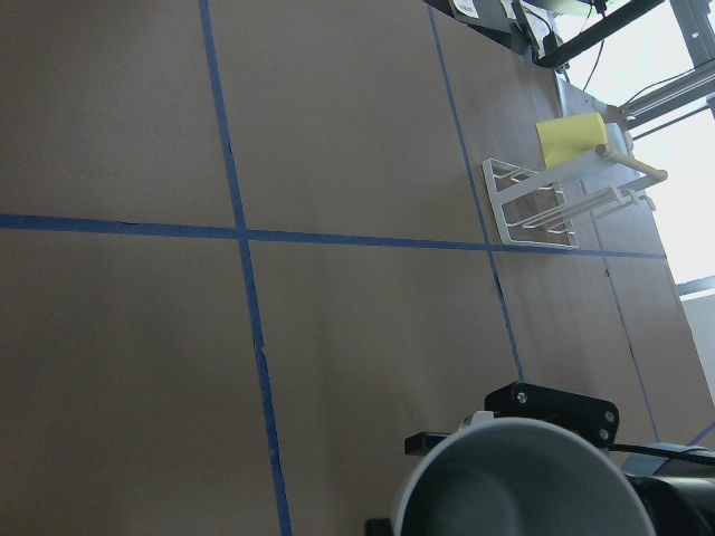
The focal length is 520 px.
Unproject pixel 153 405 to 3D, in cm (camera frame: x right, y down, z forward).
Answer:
(-14.3, 9.5, 36.4)

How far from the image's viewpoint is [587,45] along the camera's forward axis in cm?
115.5

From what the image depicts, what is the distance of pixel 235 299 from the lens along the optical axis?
432mm

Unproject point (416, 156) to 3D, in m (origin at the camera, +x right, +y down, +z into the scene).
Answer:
(0.075, -0.147, 0.670)

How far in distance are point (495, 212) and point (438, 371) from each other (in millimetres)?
292

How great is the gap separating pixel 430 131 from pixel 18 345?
551mm

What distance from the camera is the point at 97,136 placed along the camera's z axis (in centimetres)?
39.2

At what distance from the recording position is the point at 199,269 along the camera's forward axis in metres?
0.418

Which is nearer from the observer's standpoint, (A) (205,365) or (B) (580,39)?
(A) (205,365)

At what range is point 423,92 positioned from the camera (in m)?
0.727

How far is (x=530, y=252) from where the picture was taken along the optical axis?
31.77 inches

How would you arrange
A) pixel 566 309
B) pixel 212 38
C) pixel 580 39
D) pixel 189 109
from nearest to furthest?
pixel 189 109 → pixel 212 38 → pixel 566 309 → pixel 580 39

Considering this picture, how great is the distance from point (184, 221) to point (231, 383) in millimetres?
135

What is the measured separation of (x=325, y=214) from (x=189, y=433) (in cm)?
25.0

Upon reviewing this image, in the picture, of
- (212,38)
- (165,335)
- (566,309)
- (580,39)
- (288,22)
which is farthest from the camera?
(580,39)

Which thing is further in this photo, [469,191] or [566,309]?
[566,309]

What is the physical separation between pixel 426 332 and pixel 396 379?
0.078 meters

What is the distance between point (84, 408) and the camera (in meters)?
0.335

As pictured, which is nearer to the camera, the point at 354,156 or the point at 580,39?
the point at 354,156

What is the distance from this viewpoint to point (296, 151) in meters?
0.528

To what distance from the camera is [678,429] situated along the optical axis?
3.341ft

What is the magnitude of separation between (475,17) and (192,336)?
887 millimetres

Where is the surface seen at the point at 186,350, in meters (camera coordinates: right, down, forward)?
(-0.130, 0.060, 0.391)
